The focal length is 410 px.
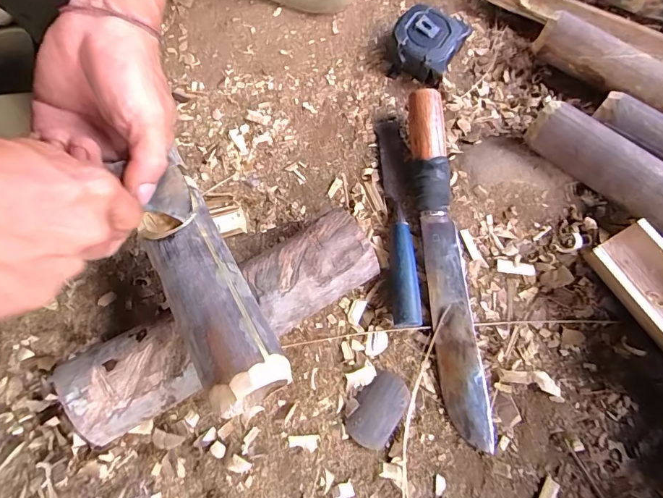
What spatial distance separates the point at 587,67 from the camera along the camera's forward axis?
1.418 feet

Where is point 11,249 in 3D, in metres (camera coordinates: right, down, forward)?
(-0.137, 0.000, 0.179)

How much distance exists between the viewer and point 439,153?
1.351 feet

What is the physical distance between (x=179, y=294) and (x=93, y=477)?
191mm

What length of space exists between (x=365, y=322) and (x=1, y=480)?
0.34 m

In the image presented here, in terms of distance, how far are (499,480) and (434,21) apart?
47.1 cm

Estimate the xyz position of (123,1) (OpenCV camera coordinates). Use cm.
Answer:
(-12.4, -14.8, 23.7)

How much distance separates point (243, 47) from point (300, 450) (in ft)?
1.51

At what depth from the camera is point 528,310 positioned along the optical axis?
1.307ft

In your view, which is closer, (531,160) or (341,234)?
(341,234)

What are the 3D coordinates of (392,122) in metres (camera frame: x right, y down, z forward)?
(0.070, -0.146, 0.461)

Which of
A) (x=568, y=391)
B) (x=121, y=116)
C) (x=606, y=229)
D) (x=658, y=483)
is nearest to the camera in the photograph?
(x=121, y=116)

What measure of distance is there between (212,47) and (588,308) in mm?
520

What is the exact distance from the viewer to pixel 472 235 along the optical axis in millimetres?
421

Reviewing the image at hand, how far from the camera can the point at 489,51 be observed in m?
0.49

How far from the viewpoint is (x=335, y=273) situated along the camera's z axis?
0.36 meters

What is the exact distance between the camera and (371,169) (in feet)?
1.46

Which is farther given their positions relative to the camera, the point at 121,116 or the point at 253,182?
the point at 253,182

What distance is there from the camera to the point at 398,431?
36.9 cm

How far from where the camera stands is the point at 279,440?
14.38 inches

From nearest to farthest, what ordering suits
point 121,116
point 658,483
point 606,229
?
point 121,116
point 658,483
point 606,229

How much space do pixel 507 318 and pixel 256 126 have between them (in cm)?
34.0
